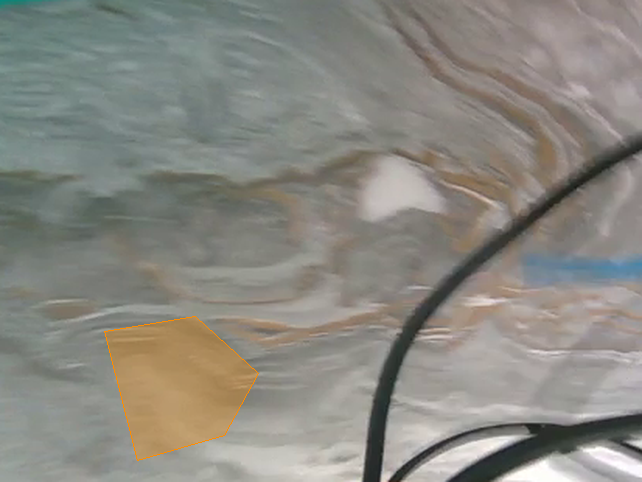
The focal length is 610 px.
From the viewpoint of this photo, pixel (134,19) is 7 in away.
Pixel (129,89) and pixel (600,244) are 5 in apart.
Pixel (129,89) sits 7 in from the camera.
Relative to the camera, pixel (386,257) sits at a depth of 6 in.
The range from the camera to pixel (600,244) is 6 in.
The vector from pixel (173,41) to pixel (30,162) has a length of 2 in.
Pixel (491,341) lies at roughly 6 in from the camera.
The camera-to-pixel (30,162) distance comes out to 7 in.
